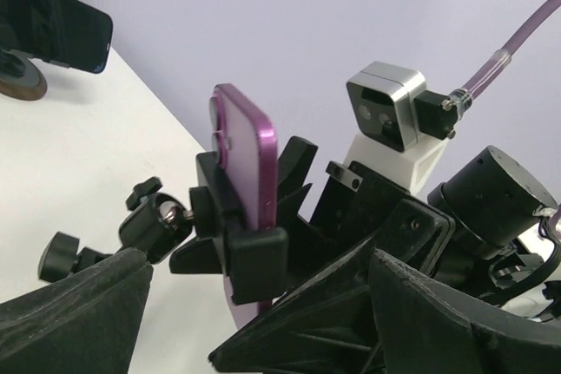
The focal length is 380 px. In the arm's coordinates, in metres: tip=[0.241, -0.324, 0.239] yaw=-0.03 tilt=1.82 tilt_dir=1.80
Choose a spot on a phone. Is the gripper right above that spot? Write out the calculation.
Phone: pixel (57, 30)
Going straight down, the gripper lands at: (257, 254)
Error right in the image: about -0.204 m
Error up in the image: about 0.340 m
Image right, in the arm's axes = (cos(yaw), sin(yaw)) = (cos(-0.03), sin(-0.03)) = (1.000, -0.030)
Image up, in the arm's axes = (-sin(yaw), cos(yaw)) = (0.030, 1.000)
Move = error right * image right + error up * image up = -0.204 * (1.000, -0.030) + 0.340 * (0.030, 1.000) = (-0.194, 0.346) m
Goal = tip + move = (0.241, -0.324) + (-0.194, 0.346) = (0.047, 0.022) m
Distance to move = sqrt((-0.194)^2 + 0.346^2) = 0.397 m
Lined up (within 0.02 m)? 0.397 >= 0.02, so no
